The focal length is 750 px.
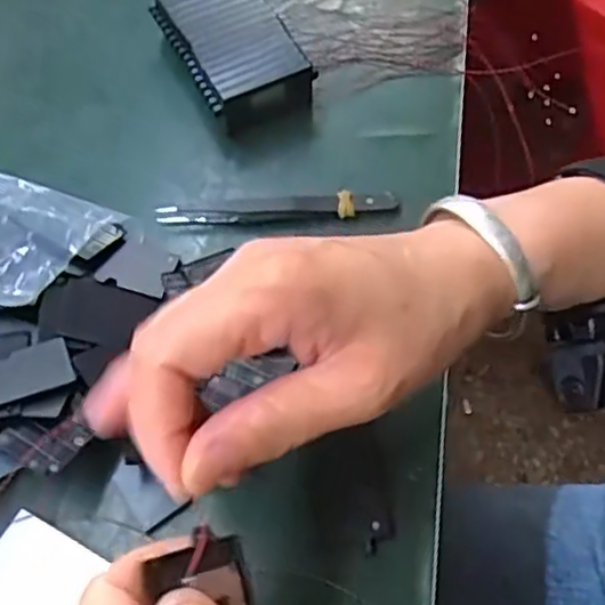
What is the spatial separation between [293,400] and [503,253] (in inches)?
3.60

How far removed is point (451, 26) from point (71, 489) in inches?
12.50

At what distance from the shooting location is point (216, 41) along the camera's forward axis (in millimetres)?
394

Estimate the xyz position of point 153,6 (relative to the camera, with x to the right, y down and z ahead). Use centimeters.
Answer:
(-8.5, -16.9, 42.4)

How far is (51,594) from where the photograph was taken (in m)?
0.286

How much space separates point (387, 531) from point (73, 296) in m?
0.168

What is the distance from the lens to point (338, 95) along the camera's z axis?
41.1 cm

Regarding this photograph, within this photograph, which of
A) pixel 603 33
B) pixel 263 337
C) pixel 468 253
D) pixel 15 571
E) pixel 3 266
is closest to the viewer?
pixel 263 337

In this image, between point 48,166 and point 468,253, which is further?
point 48,166

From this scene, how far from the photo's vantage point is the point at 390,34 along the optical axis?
16.72 inches

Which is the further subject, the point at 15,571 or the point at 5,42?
the point at 5,42

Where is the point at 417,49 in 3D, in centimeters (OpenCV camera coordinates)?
(6.5, -14.3, 41.9)

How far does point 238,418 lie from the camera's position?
0.733ft

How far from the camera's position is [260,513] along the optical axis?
291 mm

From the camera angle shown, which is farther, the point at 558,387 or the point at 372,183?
the point at 372,183

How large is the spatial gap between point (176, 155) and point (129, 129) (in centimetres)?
3.3

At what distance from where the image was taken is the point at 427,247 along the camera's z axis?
9.93 inches

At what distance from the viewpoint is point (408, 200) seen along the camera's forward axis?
371 millimetres

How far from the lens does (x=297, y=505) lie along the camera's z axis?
11.53 inches

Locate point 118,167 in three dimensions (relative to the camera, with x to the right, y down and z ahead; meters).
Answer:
(-0.097, -0.071, 0.391)

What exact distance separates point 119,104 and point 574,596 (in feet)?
1.232

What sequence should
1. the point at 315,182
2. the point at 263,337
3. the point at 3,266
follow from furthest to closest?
the point at 315,182 > the point at 3,266 > the point at 263,337

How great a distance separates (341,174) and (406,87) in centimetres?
7.3
